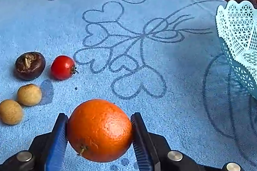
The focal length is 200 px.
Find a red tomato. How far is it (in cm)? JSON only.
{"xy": [63, 67], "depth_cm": 22.9}
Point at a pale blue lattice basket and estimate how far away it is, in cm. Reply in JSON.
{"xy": [247, 34], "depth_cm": 25.2}
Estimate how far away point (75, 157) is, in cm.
17.1
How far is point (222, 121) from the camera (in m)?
0.18
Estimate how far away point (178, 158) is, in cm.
7.1
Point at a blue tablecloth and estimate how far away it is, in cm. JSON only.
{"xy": [166, 80], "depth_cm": 22.4}
